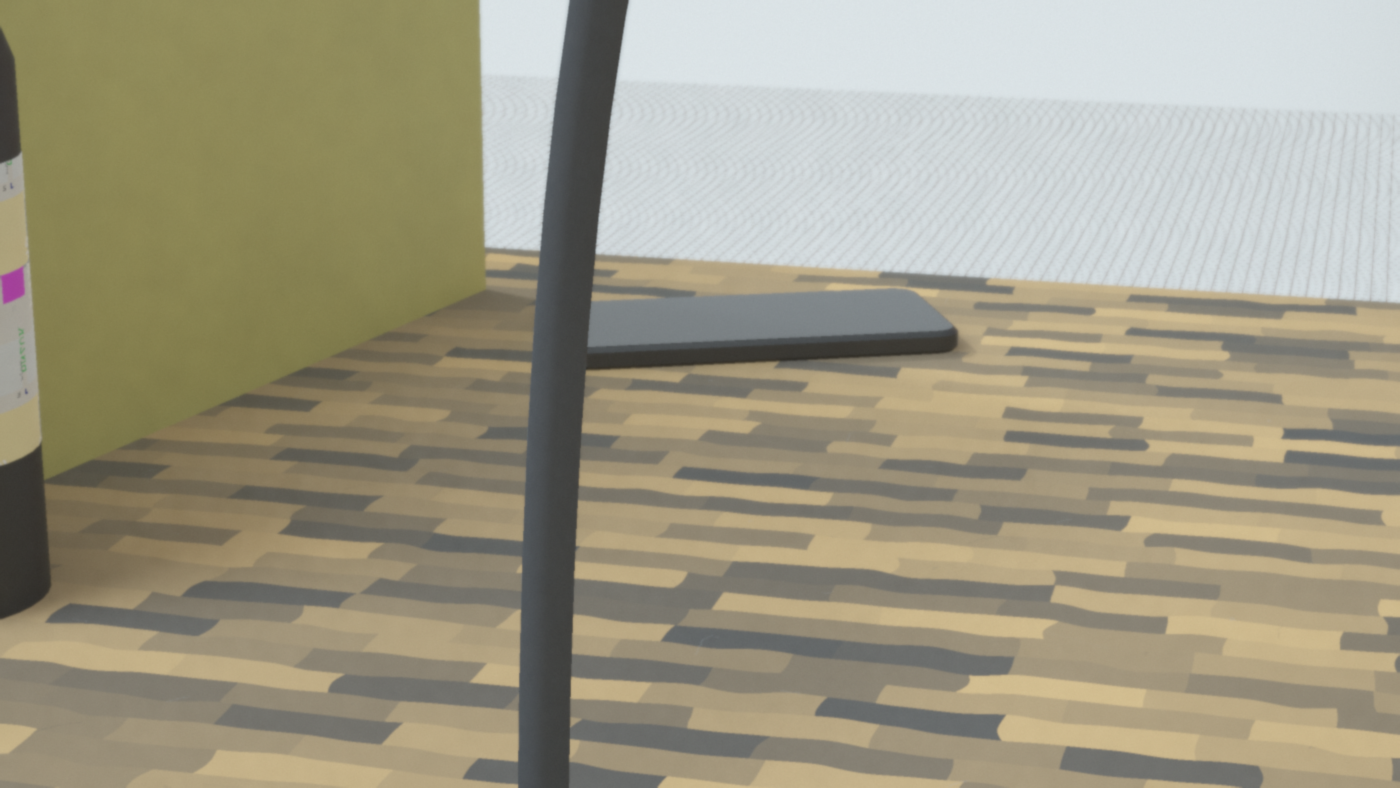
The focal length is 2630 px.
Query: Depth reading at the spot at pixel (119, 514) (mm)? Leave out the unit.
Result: 745
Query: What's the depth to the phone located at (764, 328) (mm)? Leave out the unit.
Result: 916
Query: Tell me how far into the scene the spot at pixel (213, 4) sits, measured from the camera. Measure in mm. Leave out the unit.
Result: 824
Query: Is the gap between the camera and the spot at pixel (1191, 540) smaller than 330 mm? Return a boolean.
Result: false
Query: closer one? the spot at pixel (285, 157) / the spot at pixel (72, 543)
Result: spot at pixel (72, 543)
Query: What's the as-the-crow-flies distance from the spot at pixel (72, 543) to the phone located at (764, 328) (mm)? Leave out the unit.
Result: 283
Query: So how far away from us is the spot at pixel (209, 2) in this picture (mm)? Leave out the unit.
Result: 822
